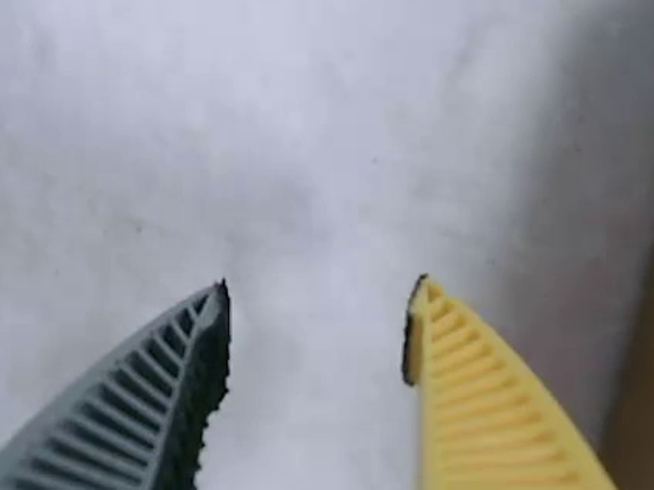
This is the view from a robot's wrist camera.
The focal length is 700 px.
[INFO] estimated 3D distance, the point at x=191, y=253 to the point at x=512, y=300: 71 millimetres
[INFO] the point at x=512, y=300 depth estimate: 156 millimetres
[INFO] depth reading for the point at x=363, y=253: 155 millimetres
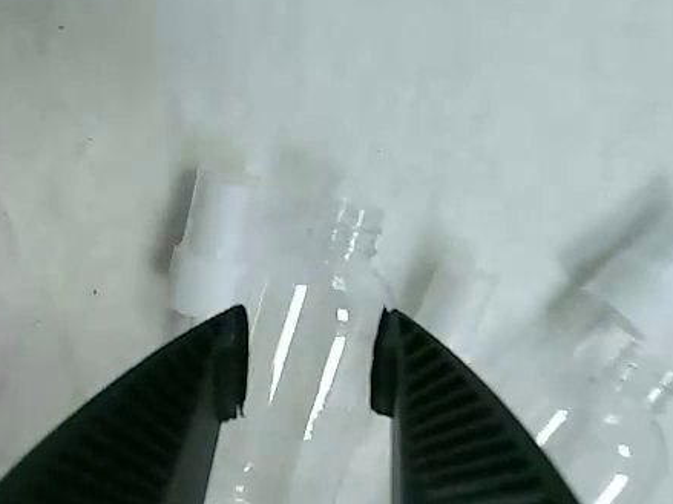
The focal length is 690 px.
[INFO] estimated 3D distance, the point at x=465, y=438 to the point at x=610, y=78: 161 millimetres
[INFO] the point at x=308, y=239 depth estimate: 219 millimetres
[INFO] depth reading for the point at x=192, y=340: 125 millimetres
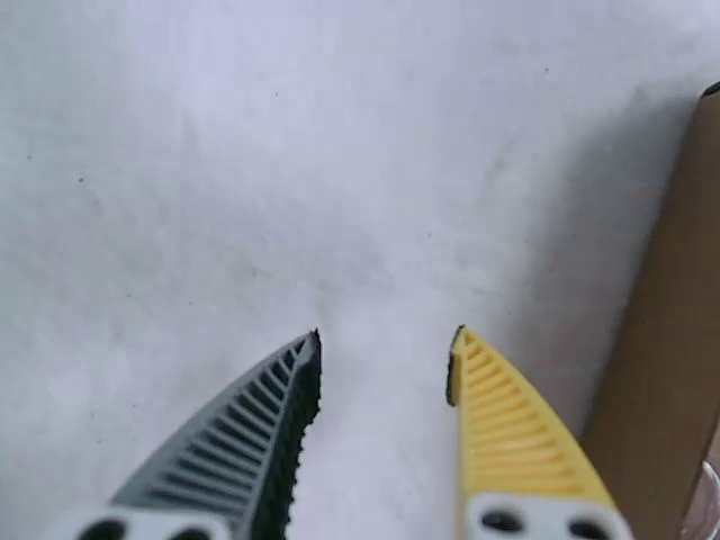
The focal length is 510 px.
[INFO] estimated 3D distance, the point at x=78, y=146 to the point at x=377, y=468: 131 millimetres
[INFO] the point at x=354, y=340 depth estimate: 153 millimetres
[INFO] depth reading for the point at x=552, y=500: 80 millimetres
